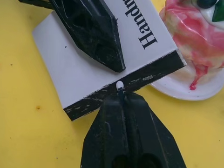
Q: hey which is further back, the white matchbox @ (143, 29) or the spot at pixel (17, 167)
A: spot at pixel (17, 167)
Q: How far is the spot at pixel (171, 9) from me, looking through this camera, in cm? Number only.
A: 15.7
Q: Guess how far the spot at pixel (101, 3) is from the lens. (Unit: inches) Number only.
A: 4.0
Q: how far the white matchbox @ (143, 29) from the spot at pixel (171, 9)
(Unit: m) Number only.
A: 0.074
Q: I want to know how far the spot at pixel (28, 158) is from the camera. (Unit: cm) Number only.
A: 13.0
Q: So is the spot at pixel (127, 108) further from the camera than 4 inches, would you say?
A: No
